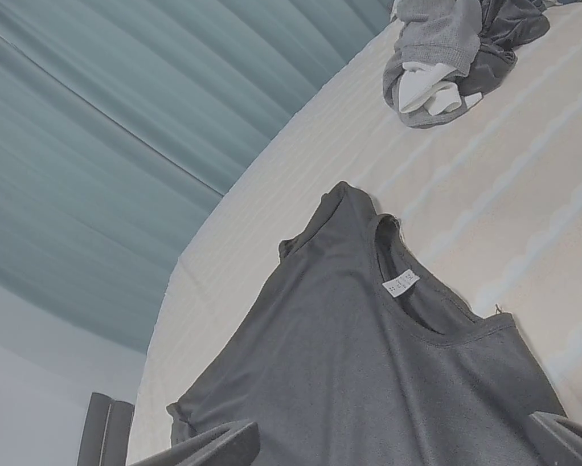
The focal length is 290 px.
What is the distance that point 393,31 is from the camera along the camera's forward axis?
0.93 m

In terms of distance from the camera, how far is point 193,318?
2.596ft

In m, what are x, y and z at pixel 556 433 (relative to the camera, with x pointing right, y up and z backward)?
(0.072, -0.057, -0.048)

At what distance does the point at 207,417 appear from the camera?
438 mm

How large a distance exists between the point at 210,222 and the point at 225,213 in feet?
0.67

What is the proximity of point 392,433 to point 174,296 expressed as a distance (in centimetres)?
115.3

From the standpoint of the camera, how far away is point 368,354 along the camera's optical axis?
0.811 ft

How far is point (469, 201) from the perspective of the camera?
0.25 m

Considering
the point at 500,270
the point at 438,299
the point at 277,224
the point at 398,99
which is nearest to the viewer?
the point at 500,270

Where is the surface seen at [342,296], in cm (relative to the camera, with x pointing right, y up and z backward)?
(5.6, -7.0, -32.2)

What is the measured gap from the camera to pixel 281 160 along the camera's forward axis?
3.136 ft

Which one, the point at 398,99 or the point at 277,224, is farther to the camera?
the point at 277,224

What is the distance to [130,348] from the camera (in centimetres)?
242.9

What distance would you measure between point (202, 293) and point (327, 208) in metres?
0.55

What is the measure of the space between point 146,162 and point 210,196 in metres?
0.41

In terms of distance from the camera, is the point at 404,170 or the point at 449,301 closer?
the point at 449,301

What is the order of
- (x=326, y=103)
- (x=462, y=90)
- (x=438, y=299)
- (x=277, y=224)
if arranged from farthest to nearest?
(x=326, y=103), (x=277, y=224), (x=462, y=90), (x=438, y=299)

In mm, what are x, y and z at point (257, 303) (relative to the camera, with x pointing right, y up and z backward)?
(-55, -109, -465)

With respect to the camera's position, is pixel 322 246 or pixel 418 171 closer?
pixel 418 171

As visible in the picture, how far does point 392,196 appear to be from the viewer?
14.14 inches

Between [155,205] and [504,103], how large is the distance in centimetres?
185.8

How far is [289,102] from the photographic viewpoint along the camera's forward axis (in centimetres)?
154.4

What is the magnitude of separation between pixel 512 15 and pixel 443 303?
0.47 meters
